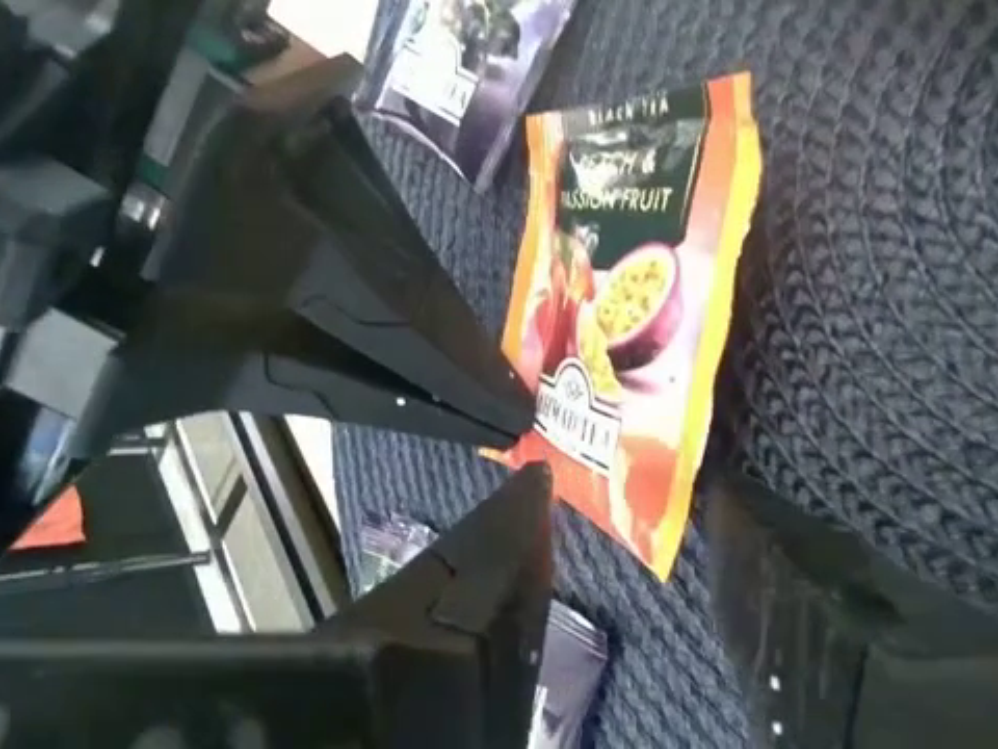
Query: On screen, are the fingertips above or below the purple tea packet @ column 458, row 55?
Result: In the picture, the fingertips are below the purple tea packet @ column 458, row 55.
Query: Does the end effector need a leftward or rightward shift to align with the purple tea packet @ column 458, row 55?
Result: It's left for the purple tea packet @ column 458, row 55.
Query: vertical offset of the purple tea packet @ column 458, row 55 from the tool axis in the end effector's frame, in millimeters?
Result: Estimate: 71 mm up.
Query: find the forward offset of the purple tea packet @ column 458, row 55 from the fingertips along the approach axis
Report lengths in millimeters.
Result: 83 mm from the fingertips.
